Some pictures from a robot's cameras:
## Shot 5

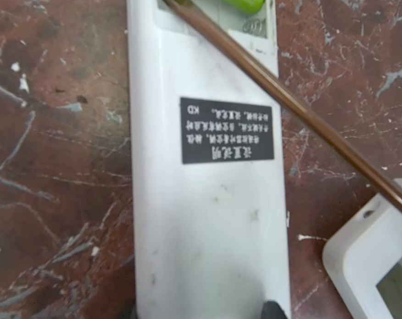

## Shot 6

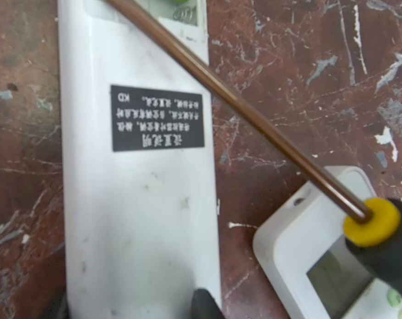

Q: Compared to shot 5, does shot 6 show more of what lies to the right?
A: yes
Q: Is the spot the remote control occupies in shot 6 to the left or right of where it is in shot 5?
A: left
